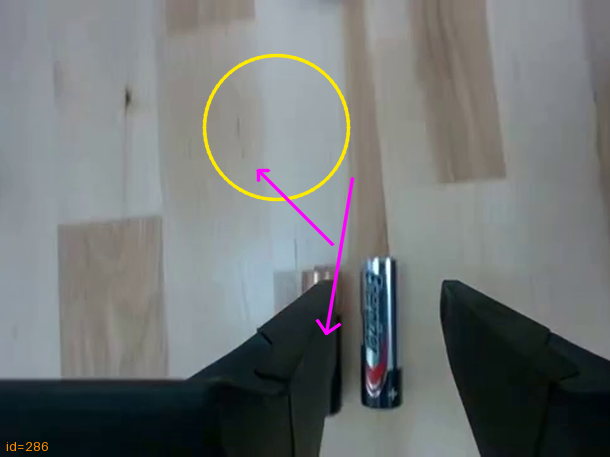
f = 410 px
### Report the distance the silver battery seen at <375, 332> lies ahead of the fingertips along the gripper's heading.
~16 mm

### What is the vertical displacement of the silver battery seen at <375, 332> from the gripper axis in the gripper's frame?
Down by 20 mm

